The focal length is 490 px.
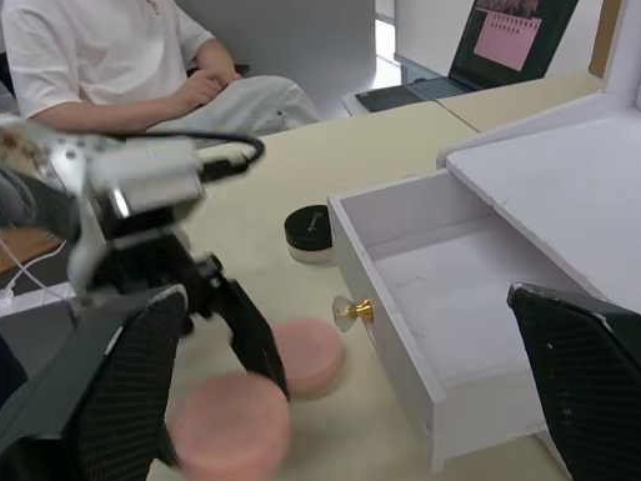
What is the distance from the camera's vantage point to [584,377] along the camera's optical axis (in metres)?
0.08

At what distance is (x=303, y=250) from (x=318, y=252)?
0.01 m

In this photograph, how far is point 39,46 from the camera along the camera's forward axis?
0.95 metres

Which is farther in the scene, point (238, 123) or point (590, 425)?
point (238, 123)

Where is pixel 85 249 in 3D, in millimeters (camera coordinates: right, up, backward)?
(-112, -4, -230)

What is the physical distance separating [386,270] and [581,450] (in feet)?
0.63

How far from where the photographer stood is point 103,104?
3.293 ft

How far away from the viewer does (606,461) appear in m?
0.07

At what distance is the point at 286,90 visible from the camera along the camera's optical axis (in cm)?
101.6

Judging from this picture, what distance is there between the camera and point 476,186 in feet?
0.83

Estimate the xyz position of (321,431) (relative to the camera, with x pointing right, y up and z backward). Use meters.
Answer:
(0.000, -0.110, -0.280)

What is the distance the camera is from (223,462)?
0.599ft

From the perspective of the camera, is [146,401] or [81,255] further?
[81,255]

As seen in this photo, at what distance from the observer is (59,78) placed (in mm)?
960

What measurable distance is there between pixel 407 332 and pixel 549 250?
0.250 ft

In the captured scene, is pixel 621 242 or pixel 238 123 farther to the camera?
pixel 238 123

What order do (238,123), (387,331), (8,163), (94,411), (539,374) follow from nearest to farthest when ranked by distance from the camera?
(94,411)
(539,374)
(387,331)
(8,163)
(238,123)

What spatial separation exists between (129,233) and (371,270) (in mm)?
109

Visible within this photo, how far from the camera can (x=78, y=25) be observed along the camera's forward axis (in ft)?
3.25

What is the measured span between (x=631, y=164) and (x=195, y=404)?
23.9 centimetres

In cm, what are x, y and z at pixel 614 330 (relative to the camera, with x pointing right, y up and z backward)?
(4.4, -1.3, -7.4)

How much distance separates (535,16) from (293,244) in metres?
0.87

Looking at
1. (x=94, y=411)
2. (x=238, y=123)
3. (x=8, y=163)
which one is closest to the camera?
(x=94, y=411)
